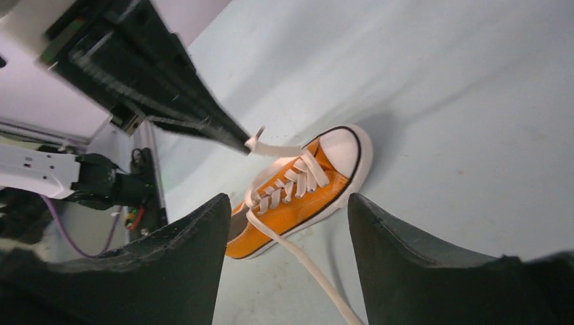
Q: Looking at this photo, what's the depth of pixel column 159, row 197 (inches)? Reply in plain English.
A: From the viewpoint of this photo, pixel column 159, row 197 is 22.7 inches away.
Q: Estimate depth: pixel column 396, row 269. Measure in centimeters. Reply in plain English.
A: Looking through the camera, pixel column 396, row 269 is about 8.0 centimeters away.
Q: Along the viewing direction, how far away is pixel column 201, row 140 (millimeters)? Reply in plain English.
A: From the lens, pixel column 201, row 140 is about 551 millimeters away.
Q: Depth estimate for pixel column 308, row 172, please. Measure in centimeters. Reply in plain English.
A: Pixel column 308, row 172 appears at a camera distance of 33.7 centimeters.
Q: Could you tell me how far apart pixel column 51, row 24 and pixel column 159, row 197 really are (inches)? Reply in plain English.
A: As the crow flies, pixel column 51, row 24 to pixel column 159, row 197 is 18.3 inches.
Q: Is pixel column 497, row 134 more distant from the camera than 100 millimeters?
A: yep
